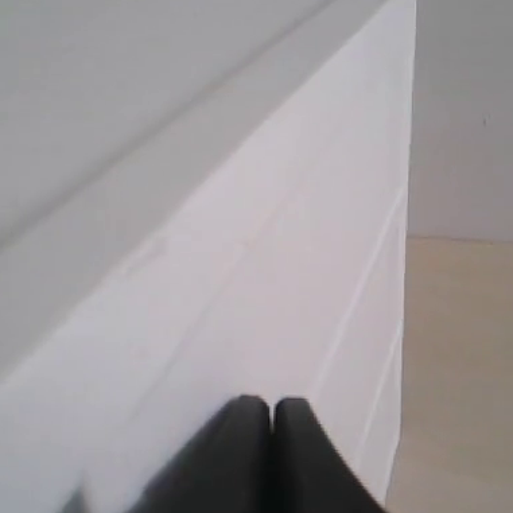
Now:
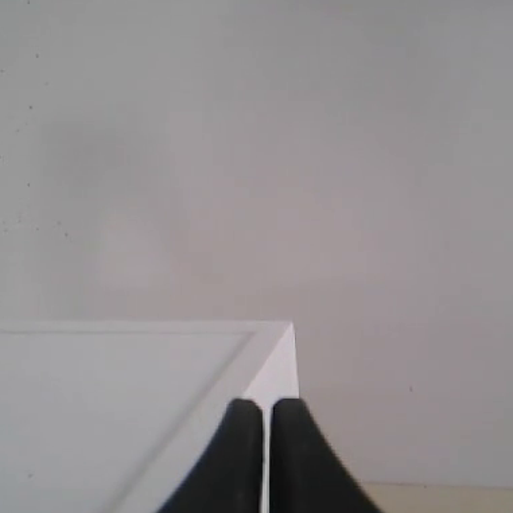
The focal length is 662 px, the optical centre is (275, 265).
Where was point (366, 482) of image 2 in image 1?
[443, 239]
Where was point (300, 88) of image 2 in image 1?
out of view
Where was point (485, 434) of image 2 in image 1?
out of view
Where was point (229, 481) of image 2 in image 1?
on the gripper
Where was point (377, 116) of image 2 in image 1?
out of view
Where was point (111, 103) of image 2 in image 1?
out of view
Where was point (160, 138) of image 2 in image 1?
out of view
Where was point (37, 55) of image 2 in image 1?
out of view
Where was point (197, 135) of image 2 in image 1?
out of view
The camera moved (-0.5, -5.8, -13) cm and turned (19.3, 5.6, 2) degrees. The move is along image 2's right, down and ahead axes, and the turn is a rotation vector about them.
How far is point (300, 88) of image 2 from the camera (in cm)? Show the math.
Match in image 1: out of view, so can't triangulate
Depth by eye ≈ 58.2 cm
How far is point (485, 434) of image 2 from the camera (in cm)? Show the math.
Match in image 1: out of view, so can't triangulate
Depth by eye ≈ 61.3 cm
